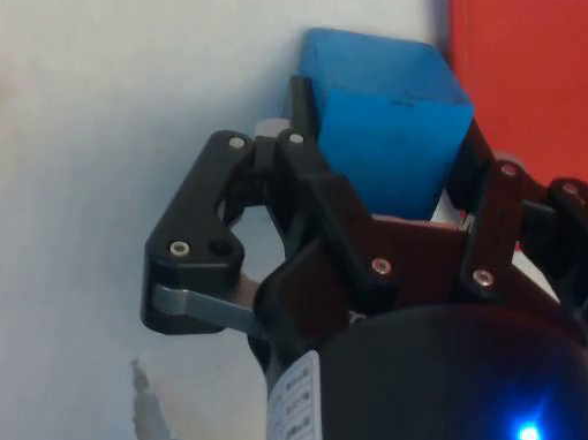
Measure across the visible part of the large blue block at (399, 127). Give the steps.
True size ≈ 4.3 cm
Endpoints: (318, 116), (462, 137)
Size in pixels = √((462 - 318)² + (137 - 116)²) = 146 px
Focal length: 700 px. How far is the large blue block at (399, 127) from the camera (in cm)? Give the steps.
Distance from the camera = focal length × true size / size in pixels = 700 × 4.3 / 146 = 20.6 cm
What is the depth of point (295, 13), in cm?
25.6
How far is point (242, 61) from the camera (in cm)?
26.4
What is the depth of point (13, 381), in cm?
34.5
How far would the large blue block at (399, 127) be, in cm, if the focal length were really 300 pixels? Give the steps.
Distance from the camera = focal length × true size / size in pixels = 300 × 4.3 / 146 = 8.8 cm
